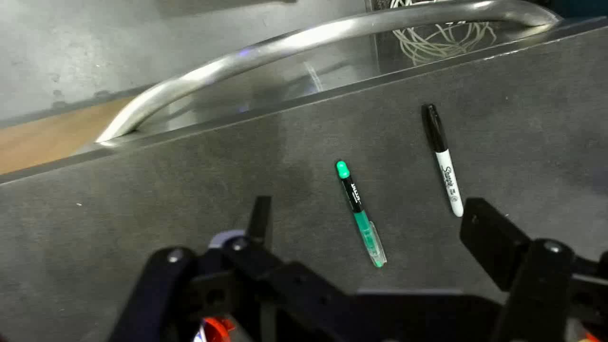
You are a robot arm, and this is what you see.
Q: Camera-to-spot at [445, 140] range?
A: Roughly 33.7 cm
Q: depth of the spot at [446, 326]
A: Roughly 8.3 cm
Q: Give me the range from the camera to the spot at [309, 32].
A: Roughly 36.4 cm
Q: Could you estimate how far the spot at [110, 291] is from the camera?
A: Roughly 33.4 cm
